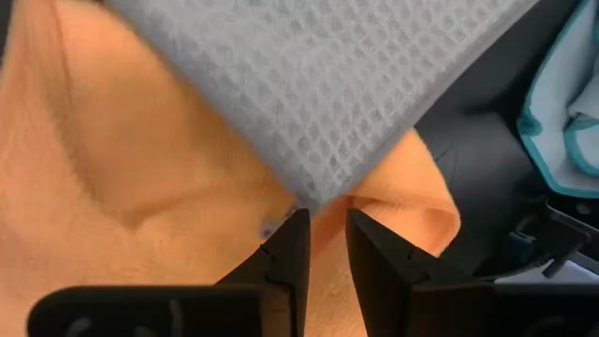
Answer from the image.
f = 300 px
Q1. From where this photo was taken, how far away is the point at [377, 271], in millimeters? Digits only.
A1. 75

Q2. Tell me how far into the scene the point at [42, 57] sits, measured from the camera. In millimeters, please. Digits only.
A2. 67

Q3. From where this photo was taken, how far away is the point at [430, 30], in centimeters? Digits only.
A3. 12.5

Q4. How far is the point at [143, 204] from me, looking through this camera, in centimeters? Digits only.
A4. 9.1

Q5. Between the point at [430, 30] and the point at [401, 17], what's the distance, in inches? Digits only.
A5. 0.6

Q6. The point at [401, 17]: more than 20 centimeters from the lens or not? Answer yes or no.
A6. No

